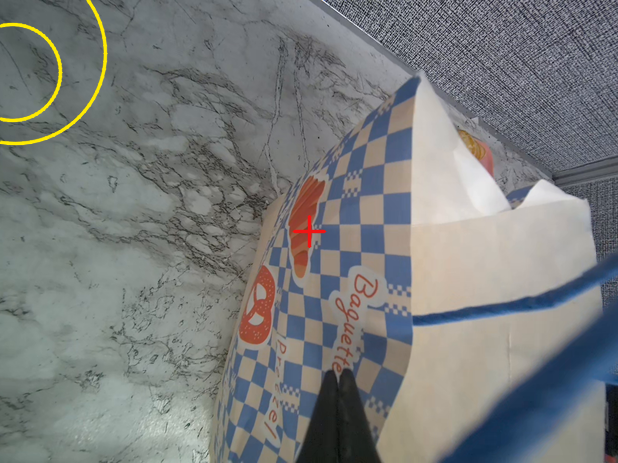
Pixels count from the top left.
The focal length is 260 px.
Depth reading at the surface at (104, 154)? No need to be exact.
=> 29 cm, roughly.
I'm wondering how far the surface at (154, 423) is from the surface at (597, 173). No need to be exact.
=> Roughly 101 cm in a straight line.
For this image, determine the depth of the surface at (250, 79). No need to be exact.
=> 35 cm or so.
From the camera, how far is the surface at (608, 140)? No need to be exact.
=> Roughly 53 cm.
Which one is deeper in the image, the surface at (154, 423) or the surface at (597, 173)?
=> The surface at (597, 173) is farther.
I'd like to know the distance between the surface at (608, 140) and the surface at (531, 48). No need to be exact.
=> About 35 cm.
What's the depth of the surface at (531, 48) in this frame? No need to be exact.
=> It's roughly 40 cm from the lens.
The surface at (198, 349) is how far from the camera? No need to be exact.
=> Estimated at 30 cm.
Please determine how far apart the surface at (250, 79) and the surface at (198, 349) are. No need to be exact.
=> Looks like 32 cm.
